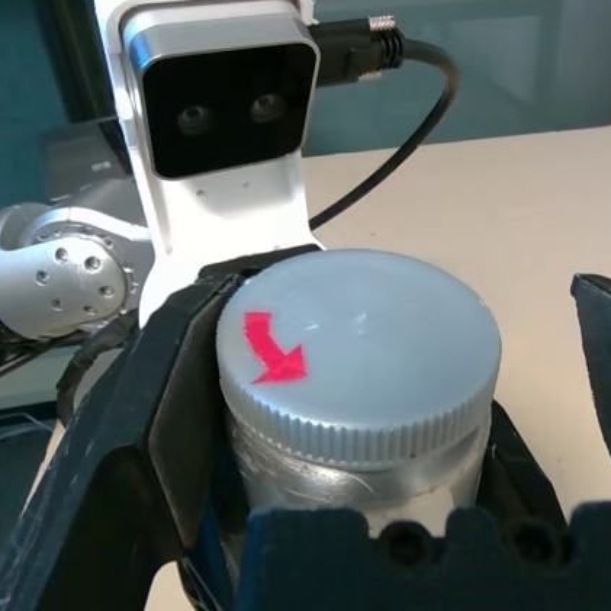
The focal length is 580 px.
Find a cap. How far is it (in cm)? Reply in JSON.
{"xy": [357, 343], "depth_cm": 9.8}
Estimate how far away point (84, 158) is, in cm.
75.1
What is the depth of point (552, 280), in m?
0.454
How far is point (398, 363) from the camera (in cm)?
9.4
